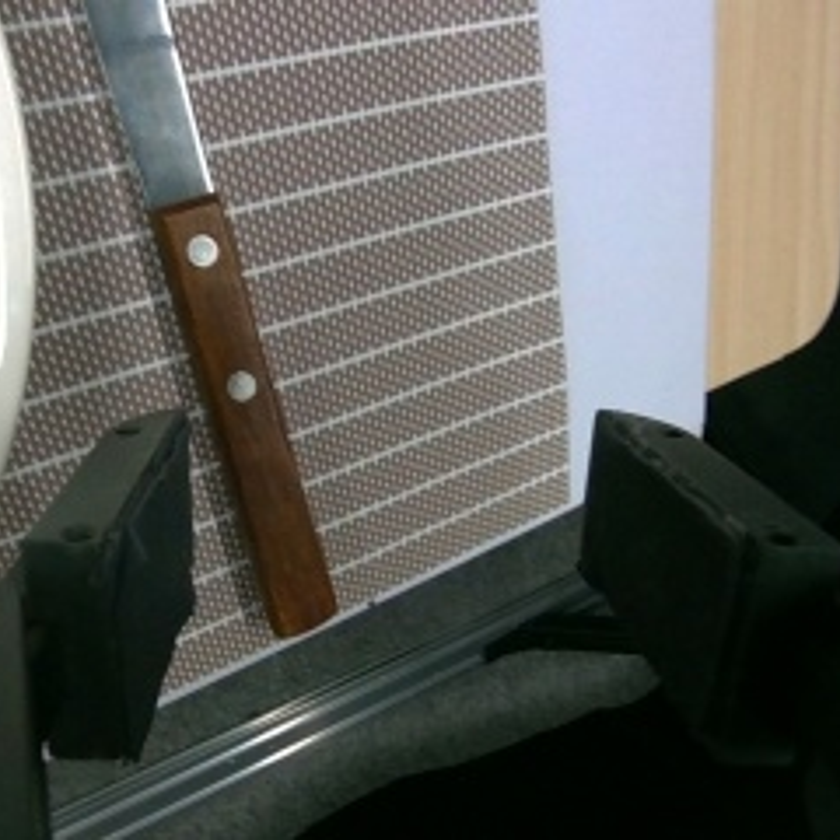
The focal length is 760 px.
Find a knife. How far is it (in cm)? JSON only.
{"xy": [295, 593], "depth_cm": 17.0}
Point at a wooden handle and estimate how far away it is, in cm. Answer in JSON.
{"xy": [194, 236], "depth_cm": 14.1}
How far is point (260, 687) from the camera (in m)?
0.961
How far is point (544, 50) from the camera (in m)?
0.174
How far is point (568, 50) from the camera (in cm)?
17.7
